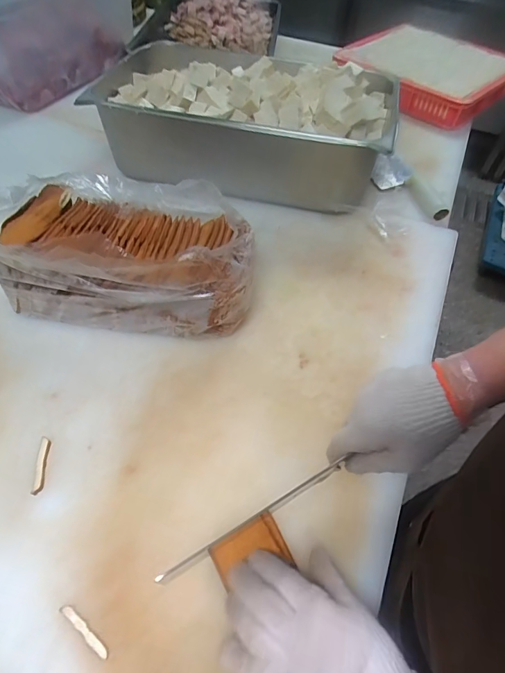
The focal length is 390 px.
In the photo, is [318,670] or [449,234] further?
[449,234]

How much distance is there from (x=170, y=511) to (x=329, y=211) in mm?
537

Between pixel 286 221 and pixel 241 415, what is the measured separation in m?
0.390

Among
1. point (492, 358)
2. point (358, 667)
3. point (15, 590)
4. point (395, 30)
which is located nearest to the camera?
point (358, 667)

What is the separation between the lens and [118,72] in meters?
0.747

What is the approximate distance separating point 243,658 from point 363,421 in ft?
0.664

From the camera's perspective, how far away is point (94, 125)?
2.712 ft

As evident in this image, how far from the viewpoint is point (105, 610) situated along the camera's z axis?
0.355 meters

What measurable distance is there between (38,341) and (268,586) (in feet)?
1.373

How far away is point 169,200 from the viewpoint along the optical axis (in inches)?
21.59

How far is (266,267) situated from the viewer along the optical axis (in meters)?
0.628

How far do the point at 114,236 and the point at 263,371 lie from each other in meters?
0.259

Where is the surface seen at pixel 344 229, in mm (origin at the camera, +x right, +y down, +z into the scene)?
(158, -184, 681)

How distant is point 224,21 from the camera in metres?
1.195

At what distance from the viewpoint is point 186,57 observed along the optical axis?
75.1 cm

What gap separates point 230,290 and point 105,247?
0.151m

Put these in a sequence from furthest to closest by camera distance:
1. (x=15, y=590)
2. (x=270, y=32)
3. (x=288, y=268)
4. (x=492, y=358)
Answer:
(x=270, y=32) > (x=288, y=268) > (x=15, y=590) > (x=492, y=358)

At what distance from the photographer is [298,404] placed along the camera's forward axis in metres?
0.486

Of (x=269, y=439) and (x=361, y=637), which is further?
(x=269, y=439)

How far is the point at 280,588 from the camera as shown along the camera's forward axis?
31.7cm

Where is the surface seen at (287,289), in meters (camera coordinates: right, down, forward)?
(0.053, -0.071, 0.602)

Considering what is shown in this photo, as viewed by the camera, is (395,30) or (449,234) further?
(395,30)

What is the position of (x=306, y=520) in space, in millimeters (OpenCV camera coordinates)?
(55, 188, 402)
